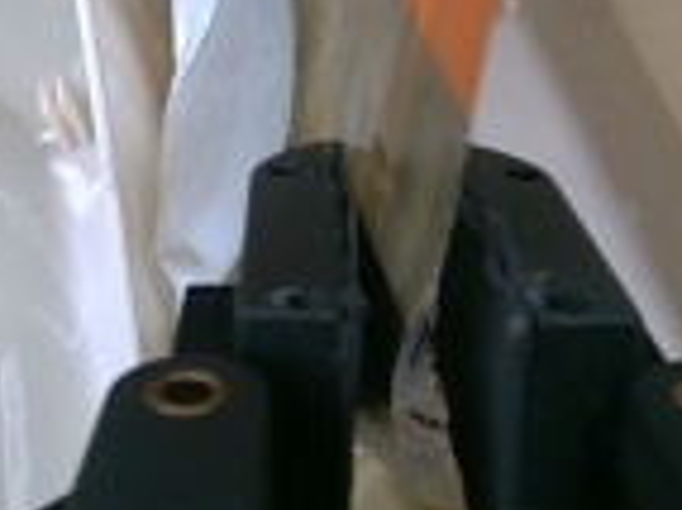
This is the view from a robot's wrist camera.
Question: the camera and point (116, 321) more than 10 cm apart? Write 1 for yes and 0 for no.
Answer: 1

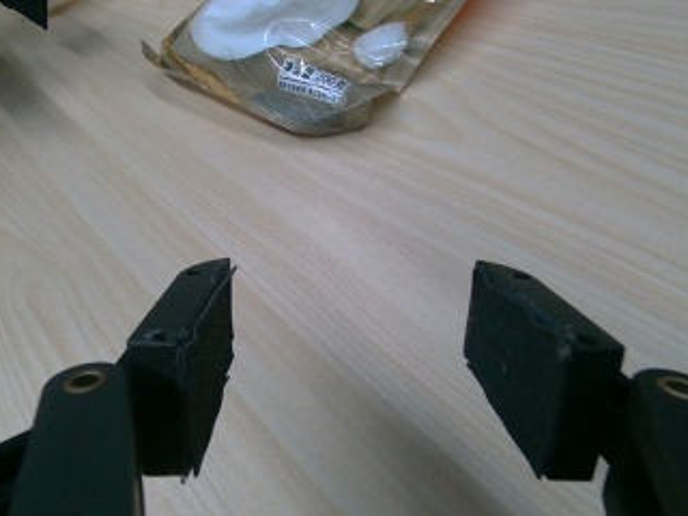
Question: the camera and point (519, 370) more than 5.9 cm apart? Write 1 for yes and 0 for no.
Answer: 1

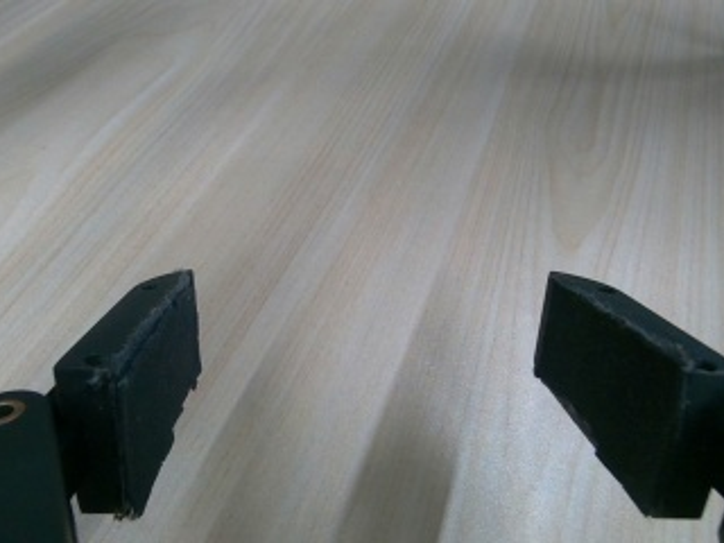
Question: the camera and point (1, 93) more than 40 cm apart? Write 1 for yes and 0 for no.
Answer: 0

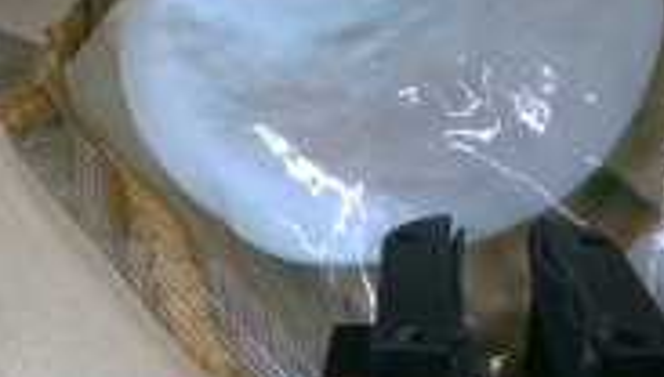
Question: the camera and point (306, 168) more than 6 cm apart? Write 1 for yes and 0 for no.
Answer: 1

